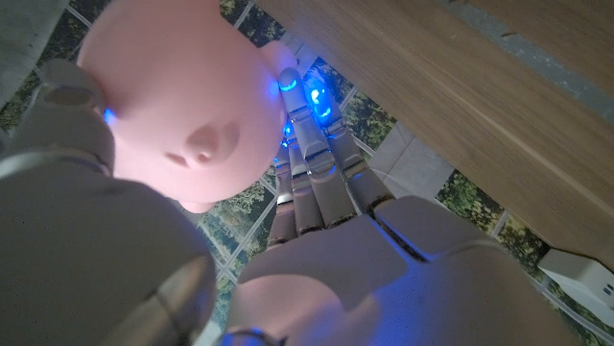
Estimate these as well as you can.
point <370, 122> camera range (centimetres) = 47.9
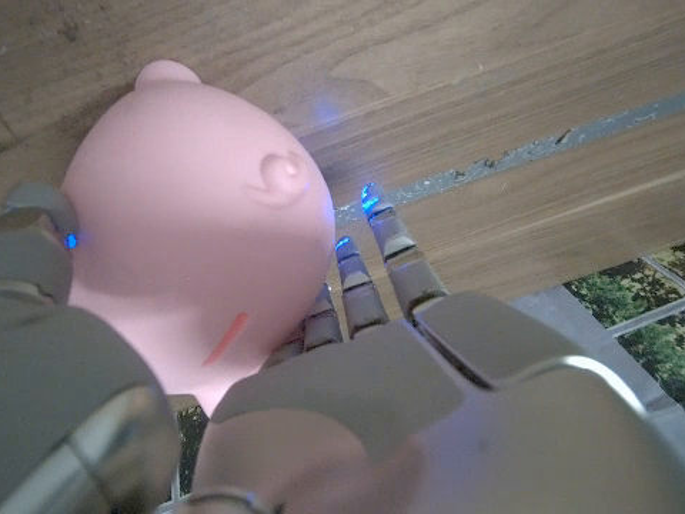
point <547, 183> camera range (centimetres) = 29.6
